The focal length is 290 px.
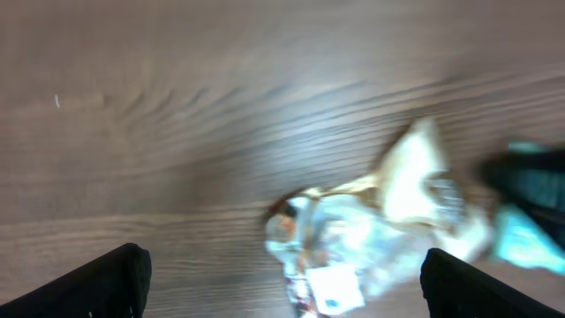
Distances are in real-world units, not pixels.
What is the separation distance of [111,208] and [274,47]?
0.777ft

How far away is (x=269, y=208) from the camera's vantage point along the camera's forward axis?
302 millimetres

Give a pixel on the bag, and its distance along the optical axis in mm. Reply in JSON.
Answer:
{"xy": [380, 230], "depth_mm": 272}

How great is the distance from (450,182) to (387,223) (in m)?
0.099

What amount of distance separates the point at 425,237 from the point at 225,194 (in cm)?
20.3

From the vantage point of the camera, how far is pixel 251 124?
0.301 m

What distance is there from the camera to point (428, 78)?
0.314m

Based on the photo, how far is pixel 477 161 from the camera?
0.318m

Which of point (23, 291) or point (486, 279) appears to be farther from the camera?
point (23, 291)

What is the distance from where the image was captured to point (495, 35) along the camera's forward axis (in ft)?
1.049

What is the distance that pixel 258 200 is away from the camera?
301 millimetres

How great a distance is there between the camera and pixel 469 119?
1.041ft

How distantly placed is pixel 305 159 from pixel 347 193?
0.184 feet

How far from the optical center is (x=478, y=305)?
0.229 ft

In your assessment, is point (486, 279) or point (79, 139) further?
point (79, 139)

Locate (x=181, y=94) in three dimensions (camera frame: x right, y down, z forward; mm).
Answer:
(-106, -67, 296)

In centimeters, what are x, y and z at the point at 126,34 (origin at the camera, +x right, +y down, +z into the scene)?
(-16.2, -12.9, 29.2)
